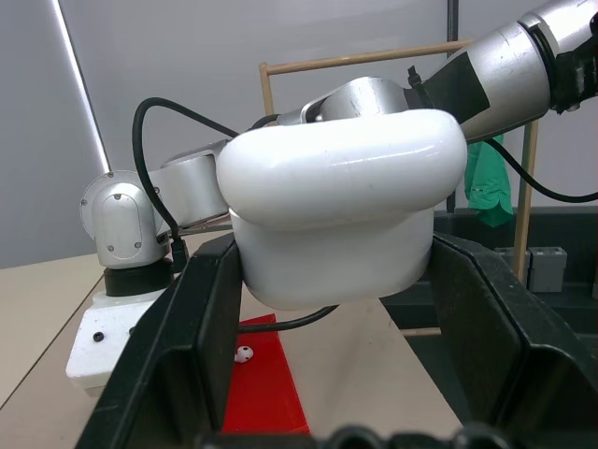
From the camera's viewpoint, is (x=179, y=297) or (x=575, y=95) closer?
(x=179, y=297)

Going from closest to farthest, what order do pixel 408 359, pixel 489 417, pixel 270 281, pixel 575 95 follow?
pixel 489 417, pixel 270 281, pixel 575 95, pixel 408 359

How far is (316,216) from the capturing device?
76mm

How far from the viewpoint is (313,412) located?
279 mm

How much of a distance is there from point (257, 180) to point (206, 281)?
0.076ft

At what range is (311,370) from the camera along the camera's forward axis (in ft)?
1.05

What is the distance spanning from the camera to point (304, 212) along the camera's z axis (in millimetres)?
74

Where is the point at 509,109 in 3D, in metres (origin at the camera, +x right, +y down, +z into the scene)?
(0.138, -0.076, 0.239)

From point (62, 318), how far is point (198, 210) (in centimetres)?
32.8

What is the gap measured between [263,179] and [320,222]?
1.5 cm

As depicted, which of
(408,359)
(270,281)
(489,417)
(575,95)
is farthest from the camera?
(408,359)

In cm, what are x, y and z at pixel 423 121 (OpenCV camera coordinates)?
(2.5, -2.1, 7.4)

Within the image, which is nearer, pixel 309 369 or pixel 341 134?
pixel 341 134

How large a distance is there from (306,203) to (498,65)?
0.22 metres

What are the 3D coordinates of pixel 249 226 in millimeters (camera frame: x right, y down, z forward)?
(-12, 0, 87)

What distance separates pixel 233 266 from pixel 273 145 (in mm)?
33

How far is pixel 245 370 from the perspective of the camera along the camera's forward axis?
32.6 cm

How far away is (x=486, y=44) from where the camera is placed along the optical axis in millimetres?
240

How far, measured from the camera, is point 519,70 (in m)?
0.23

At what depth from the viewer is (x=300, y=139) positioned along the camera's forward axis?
74mm

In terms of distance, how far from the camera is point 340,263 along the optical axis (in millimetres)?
91

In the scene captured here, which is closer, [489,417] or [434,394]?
[489,417]

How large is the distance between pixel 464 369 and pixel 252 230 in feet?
0.18
